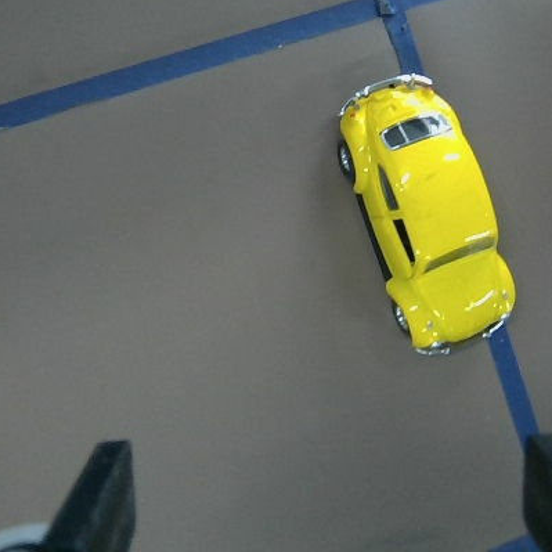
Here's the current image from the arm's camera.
The vertical component of the yellow beetle car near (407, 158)'s offset from the gripper axis, in the wrist image, is 0.071 meters up.
Horizontally, the yellow beetle car is offset from the gripper to the right.
Measured along the approach axis, the fingertips are short of the yellow beetle car by 0.086 meters.
